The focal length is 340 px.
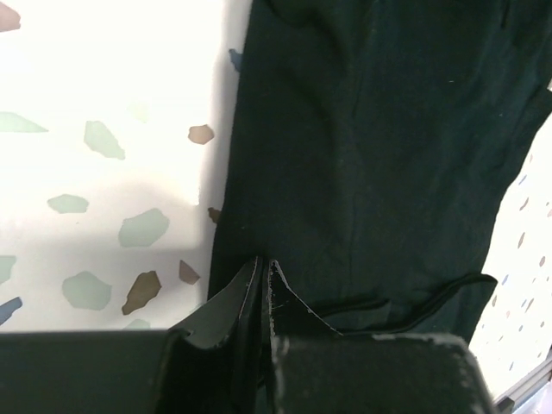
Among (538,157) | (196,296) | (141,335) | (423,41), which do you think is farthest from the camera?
(538,157)

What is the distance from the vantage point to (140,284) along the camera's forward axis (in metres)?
0.14

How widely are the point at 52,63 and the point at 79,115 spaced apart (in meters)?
0.02

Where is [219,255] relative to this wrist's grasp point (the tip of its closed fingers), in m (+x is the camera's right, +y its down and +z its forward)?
(-0.019, -0.004, 0.001)

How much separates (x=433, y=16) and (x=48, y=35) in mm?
174

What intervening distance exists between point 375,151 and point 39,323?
169mm

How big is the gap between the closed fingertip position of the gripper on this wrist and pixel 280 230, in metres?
0.02

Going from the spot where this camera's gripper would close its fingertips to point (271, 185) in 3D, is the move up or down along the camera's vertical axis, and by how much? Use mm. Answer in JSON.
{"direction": "up", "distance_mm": 35}

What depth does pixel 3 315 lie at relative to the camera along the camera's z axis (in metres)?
0.11

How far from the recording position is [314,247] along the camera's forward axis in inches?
6.86

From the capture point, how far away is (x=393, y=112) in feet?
0.59

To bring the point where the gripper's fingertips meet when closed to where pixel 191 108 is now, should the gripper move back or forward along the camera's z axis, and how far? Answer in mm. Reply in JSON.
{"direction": "back", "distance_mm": 23}

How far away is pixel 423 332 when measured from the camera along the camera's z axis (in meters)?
0.25

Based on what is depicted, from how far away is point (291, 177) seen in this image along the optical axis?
0.503 ft

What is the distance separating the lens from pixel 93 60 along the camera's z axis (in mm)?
105

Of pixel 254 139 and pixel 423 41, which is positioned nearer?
pixel 254 139

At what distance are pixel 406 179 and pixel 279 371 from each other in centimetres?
19.0

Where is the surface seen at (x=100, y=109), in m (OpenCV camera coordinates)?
(-0.060, -0.033, 0.110)

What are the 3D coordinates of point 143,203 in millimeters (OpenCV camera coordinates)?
(-52, -3, 127)

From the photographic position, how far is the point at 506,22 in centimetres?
20.8

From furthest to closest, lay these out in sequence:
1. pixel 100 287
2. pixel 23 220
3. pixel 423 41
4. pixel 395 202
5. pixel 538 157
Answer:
pixel 538 157 → pixel 395 202 → pixel 423 41 → pixel 100 287 → pixel 23 220

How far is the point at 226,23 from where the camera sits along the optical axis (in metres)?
0.12

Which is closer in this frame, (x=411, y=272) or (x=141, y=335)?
(x=141, y=335)

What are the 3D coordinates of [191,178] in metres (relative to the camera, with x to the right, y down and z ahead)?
(-0.036, -0.013, 0.134)

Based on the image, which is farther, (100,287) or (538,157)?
(538,157)

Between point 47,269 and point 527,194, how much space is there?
0.38 metres

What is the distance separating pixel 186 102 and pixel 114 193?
42 millimetres
